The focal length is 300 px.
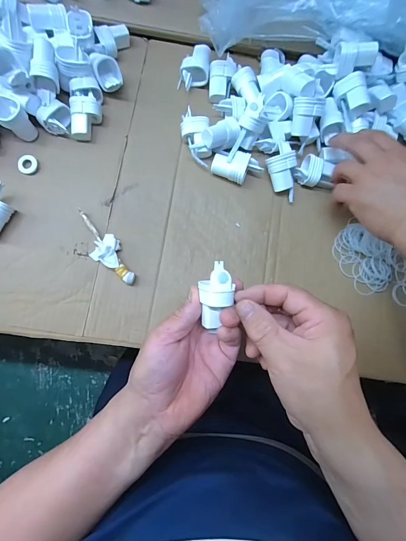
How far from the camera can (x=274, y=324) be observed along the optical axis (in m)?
0.24

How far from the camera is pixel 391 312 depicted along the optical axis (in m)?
0.38

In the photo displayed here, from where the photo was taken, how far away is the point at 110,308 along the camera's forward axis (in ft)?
1.15

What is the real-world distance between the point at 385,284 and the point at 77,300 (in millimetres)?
381

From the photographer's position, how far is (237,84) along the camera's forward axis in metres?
0.39

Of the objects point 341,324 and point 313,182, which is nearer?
point 341,324

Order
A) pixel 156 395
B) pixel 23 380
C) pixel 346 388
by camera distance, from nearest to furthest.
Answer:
pixel 346 388 < pixel 156 395 < pixel 23 380

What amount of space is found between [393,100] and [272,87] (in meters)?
0.16

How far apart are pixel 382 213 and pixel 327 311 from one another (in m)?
0.14

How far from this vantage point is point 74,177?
367 millimetres

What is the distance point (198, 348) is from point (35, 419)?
36.57 inches

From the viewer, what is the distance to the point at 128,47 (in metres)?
0.41

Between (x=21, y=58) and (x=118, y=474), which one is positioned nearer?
(x=118, y=474)

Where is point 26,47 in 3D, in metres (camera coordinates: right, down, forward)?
(-0.196, -0.248, 0.333)

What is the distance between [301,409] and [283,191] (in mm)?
265

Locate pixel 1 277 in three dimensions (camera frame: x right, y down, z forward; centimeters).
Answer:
(-23.0, 0.8, 34.3)

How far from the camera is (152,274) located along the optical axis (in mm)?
363

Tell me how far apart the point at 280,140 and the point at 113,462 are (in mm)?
395

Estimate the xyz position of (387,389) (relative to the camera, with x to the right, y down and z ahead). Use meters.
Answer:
(0.260, 0.169, 0.424)

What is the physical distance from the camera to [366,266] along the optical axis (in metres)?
0.38

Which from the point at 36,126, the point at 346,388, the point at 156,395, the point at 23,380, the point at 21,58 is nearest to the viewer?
the point at 346,388

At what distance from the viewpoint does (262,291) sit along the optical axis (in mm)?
262

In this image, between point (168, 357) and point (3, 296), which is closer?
point (168, 357)
